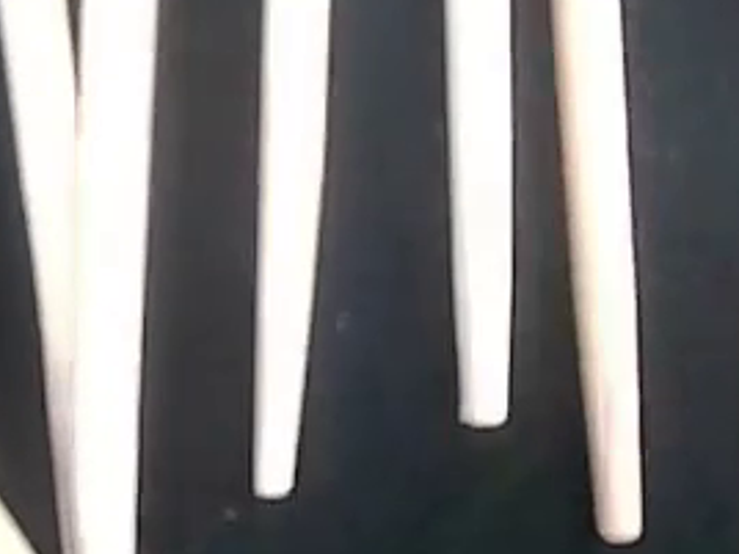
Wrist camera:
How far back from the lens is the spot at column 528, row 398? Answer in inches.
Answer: 5.2 in
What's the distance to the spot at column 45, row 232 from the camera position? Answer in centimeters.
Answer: 11.5 cm
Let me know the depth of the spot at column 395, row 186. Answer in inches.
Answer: 4.8 in
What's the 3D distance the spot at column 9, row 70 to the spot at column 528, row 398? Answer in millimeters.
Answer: 62 mm
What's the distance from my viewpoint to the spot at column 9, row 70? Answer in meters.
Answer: 0.110 m
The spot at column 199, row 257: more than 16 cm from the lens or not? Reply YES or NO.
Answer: NO
